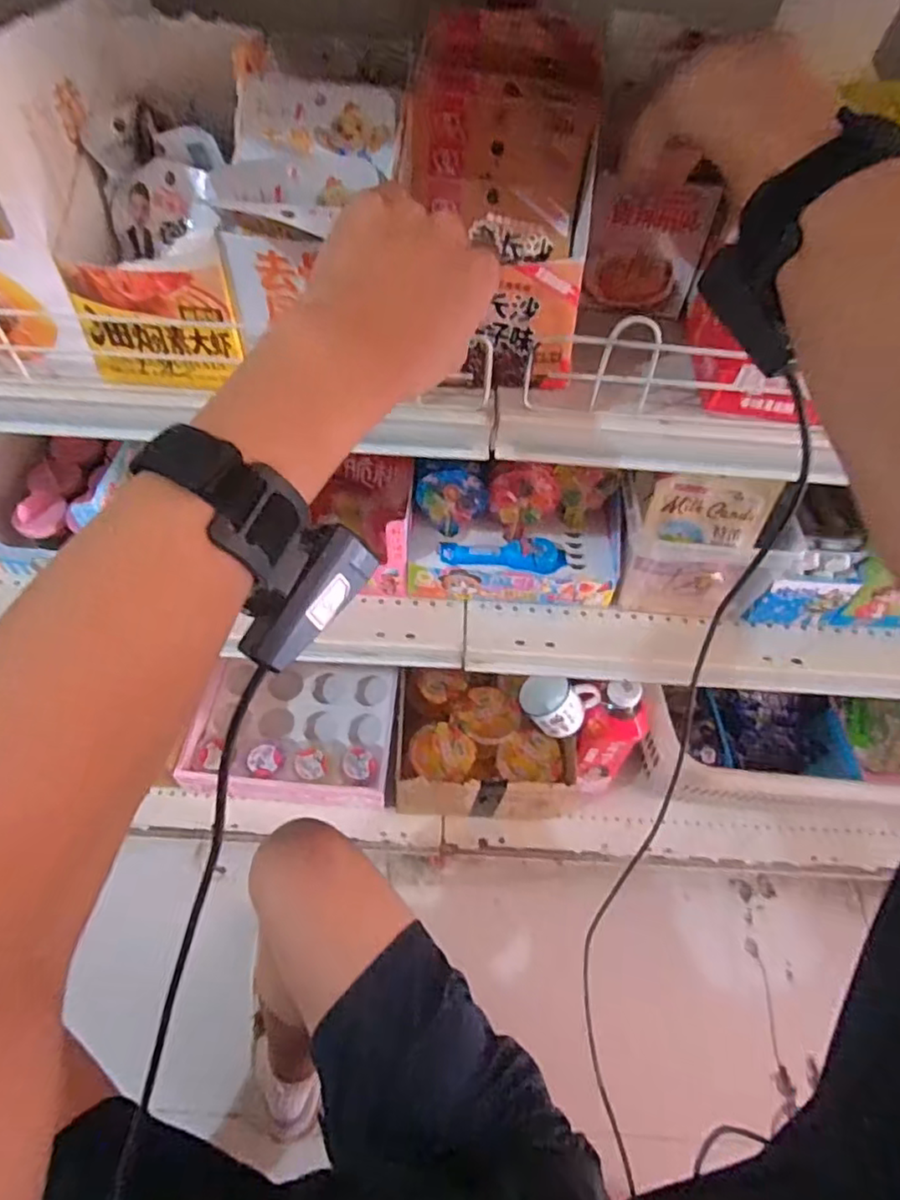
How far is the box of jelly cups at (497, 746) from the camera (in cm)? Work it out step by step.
Endpoints: (397, 744), (575, 744)
True size ≈ 26.5 cm
Size in the image = 575 − 397 = 178 px
Focal length ≈ 630 px
Depth = focal length × true size ÷ size in the image = 630 × 26.5 ÷ 178 = 93.8 cm
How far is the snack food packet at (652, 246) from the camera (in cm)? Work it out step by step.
Endpoints: (675, 186), (658, 318)
True size ≈ 9.7 cm
Size in the image = √((675 − 658)² + (318 − 186)²) = 133 px
Depth = focal length × true size ÷ size in the image = 630 × 9.7 ÷ 133 = 45.9 cm
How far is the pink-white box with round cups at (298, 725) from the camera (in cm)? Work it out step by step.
Endpoints: (191, 725), (391, 741)
True size ≈ 31.9 cm
Size in the image = √((391 − 191)² + (741 − 725)²) = 201 px
Depth = focal length × true size ÷ size in the image = 630 × 31.9 ÷ 201 = 100.0 cm
